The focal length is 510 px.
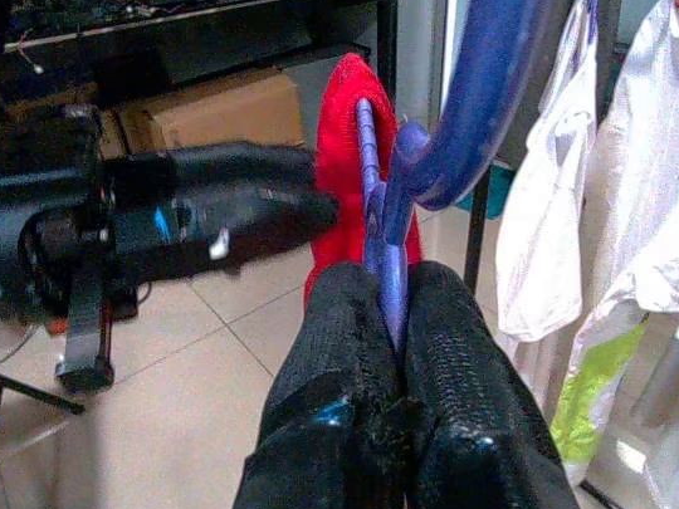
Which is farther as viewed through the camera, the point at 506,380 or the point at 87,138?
the point at 87,138

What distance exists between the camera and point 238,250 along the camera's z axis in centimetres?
14.7

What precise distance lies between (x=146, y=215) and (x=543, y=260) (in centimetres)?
47.9

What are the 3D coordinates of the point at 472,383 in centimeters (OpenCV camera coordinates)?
(1.6, 1.6, 6.2)

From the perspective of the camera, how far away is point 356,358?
66 millimetres

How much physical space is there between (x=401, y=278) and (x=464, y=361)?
20 millimetres

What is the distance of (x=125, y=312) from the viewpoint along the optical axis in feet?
0.51

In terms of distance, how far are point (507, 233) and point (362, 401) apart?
1.785 feet

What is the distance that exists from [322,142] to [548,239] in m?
0.43

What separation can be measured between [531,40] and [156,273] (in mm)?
124

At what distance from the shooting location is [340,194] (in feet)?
0.52

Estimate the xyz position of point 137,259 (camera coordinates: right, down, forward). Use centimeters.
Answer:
(-5.7, 0.1, 14.2)

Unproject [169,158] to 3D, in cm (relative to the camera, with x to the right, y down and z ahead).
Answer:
(-5.3, -3.0, 15.7)

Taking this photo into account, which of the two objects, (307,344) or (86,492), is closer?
(307,344)

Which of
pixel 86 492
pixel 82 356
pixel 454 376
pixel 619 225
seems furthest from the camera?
pixel 86 492

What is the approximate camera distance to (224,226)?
0.468 ft

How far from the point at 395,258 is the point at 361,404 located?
0.091ft

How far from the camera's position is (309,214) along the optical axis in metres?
0.15

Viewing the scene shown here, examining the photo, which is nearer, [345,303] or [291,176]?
[345,303]

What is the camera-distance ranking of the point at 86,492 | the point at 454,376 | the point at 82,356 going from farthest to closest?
the point at 86,492, the point at 82,356, the point at 454,376

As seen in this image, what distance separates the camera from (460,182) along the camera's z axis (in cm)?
5.9

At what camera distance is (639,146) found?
1.589 feet

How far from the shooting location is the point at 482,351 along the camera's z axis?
6.7 cm
